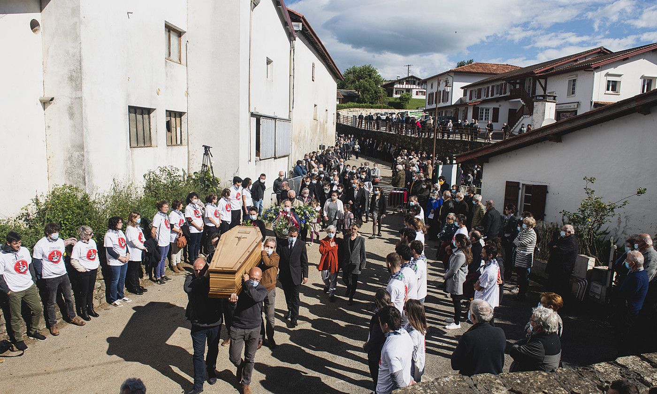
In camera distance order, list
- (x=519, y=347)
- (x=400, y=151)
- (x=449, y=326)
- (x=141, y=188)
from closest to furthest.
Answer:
1. (x=519, y=347)
2. (x=449, y=326)
3. (x=141, y=188)
4. (x=400, y=151)

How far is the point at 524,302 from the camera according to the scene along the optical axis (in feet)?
29.1

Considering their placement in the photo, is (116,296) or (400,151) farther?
(400,151)

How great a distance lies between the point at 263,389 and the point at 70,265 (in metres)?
4.34

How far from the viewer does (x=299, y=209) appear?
11.1 m

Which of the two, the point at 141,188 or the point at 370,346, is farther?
the point at 141,188

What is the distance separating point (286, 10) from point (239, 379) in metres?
16.8

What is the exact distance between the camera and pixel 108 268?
318 inches

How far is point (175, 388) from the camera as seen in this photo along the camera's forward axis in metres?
5.66

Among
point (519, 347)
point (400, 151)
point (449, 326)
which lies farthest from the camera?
point (400, 151)

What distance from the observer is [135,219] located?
27.6 feet

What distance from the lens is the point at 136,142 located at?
449 inches

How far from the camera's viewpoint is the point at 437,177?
18531 millimetres

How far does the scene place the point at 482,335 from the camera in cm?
438

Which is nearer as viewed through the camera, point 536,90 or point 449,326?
point 449,326

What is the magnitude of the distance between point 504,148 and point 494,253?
7253 millimetres

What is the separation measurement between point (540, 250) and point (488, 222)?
1.82 metres

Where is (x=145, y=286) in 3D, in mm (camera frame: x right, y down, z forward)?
(-4058, 1985, 9141)

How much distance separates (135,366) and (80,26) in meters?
7.45

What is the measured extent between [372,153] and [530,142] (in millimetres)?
27518

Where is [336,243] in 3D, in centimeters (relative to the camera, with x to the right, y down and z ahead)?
(17, 98, 870)

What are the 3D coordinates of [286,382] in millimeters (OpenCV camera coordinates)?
(-603, 2627, 5844)

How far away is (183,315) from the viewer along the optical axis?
787 cm
